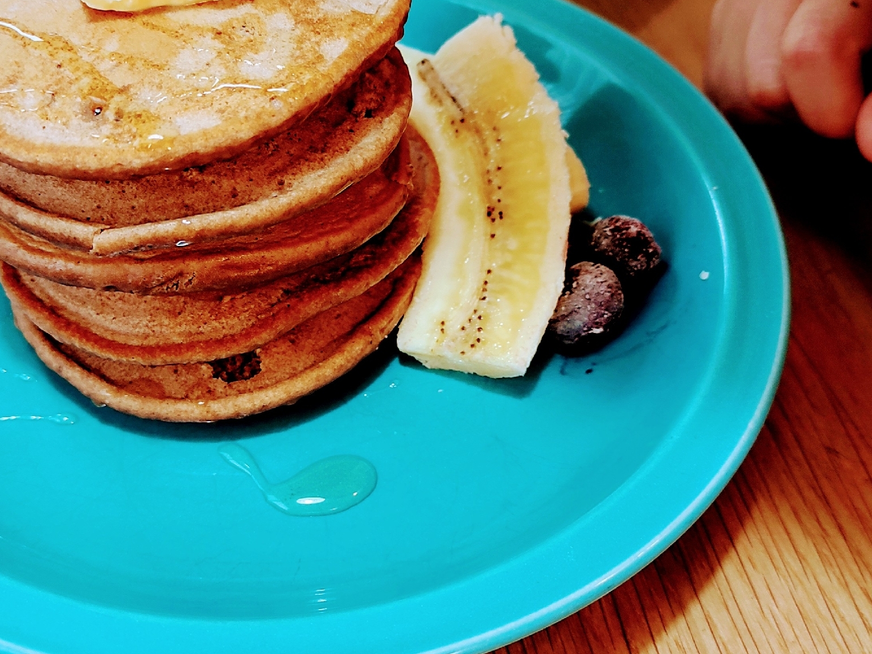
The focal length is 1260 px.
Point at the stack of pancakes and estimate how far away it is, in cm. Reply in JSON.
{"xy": [187, 163], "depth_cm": 22.1}
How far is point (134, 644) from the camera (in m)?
0.211
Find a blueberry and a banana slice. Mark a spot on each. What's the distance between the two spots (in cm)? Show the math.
Blueberry: at (587, 304), depth ≈ 26.4 cm
Banana slice: at (486, 204), depth ≈ 28.8 cm
Offset across the image ≈ 2.8 cm
Depth offset = 28.8 − 26.4 = 2.4 cm
Distance = √(offset across the image² + depth offset²) = √(2.8² + 2.4²) = 3.7 cm
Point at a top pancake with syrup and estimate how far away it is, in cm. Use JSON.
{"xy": [151, 56], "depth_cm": 23.2}
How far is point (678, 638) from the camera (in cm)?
23.3
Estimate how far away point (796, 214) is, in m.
0.302
